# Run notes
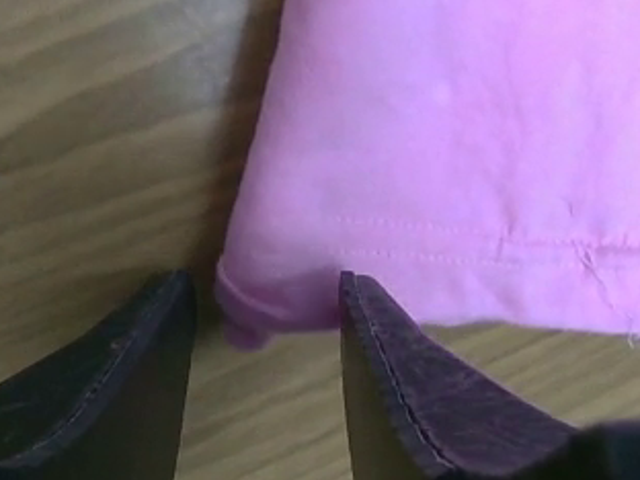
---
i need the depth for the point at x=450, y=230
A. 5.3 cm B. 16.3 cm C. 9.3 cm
B

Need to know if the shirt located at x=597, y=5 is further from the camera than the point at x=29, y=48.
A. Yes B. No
A

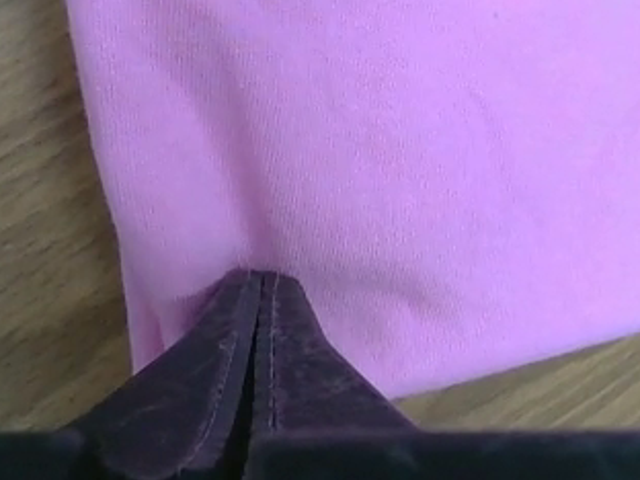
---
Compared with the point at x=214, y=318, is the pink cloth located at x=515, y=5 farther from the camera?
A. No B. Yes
B

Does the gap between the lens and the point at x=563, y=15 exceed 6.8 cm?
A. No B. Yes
B

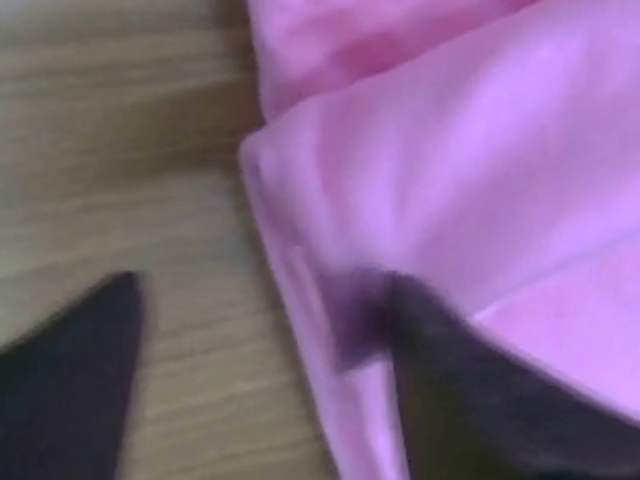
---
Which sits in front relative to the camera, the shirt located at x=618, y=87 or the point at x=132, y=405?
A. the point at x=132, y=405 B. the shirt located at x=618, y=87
A

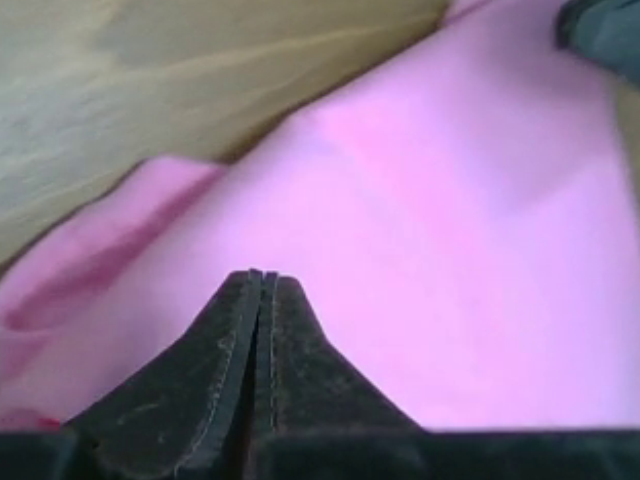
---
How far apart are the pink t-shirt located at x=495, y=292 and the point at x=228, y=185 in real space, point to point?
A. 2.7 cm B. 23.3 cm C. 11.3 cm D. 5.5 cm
C

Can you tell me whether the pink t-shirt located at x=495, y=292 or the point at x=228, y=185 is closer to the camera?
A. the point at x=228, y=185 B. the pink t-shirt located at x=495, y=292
A

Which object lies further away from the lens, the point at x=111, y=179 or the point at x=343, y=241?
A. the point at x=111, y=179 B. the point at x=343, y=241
B

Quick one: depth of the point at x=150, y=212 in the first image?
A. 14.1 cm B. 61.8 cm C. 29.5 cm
A

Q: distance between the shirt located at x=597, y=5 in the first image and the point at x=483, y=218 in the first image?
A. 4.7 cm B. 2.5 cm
A

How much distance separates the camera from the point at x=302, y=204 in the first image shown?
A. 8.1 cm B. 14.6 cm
B

